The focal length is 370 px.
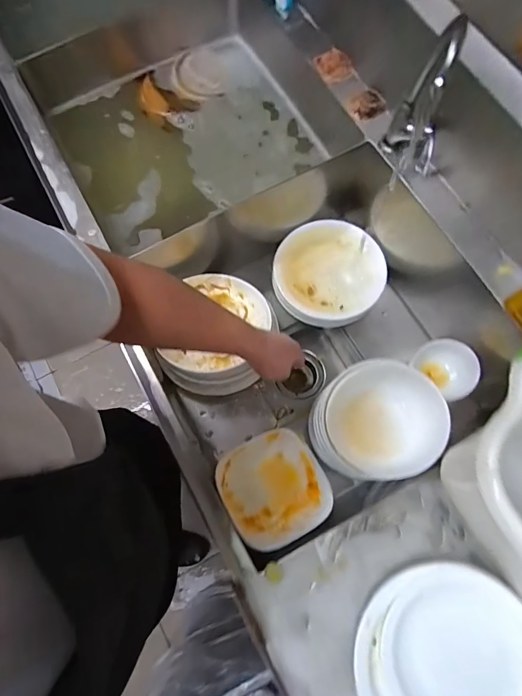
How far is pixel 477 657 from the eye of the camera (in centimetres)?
40.5

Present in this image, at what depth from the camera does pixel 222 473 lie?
53.4 centimetres

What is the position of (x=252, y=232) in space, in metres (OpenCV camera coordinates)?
(-0.024, -0.244, 0.838)

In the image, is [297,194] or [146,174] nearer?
[297,194]

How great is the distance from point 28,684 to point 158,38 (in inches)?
44.72

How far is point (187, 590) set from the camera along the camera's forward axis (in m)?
1.17

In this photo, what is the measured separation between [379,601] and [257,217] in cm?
69.2

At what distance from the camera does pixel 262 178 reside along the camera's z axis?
86.7cm

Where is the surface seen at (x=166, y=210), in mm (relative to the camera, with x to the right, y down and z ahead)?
(-209, -289, 821)

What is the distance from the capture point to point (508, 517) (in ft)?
1.21

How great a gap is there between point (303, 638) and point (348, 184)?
83.1 centimetres

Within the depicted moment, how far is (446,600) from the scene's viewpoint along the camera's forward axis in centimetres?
43.6

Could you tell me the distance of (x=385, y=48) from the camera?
73.2 centimetres

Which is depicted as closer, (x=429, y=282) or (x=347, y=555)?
(x=347, y=555)

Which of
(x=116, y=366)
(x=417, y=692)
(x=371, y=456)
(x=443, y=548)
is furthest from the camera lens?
(x=116, y=366)

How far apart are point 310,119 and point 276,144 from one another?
116mm

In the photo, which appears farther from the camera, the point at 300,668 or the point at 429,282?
the point at 429,282

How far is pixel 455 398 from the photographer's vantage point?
27.25 inches

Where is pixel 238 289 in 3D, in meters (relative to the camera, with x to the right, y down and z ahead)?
(-0.050, -0.111, 0.764)

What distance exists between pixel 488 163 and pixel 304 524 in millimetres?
644

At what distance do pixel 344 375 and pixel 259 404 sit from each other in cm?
23.9

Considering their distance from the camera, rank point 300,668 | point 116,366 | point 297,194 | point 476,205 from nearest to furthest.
point 300,668 < point 476,205 < point 297,194 < point 116,366

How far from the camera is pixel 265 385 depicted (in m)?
0.86
